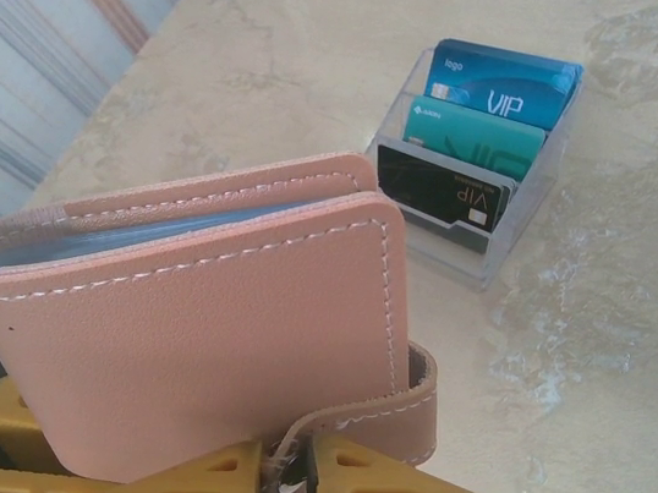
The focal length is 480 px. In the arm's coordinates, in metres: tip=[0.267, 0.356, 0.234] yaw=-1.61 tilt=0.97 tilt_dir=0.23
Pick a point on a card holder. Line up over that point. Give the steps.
Card holder: at (202, 338)
Spot straight below the gripper: (289, 460)
Error right in the picture: about -0.002 m
Error up in the picture: about 0.015 m
Picture right, in the arm's axes = (cos(yaw), sin(yaw)) = (cos(-1.61), sin(-1.61)) = (-0.039, -0.999)
Picture up, in the arm's axes = (-sin(yaw), cos(yaw)) = (0.999, -0.039)
Move = error right * picture right + error up * picture up = -0.002 * (-0.039, -0.999) + 0.015 * (0.999, -0.039) = (0.015, 0.001) m
New position = tip + move = (0.267, 0.356) + (0.015, 0.001) = (0.282, 0.357) m
Length of the move = sqrt(0.015^2 + 0.001^2) = 0.015 m
Lined up before moving (within 0.02 m)? 0.015 < 0.02, so yes
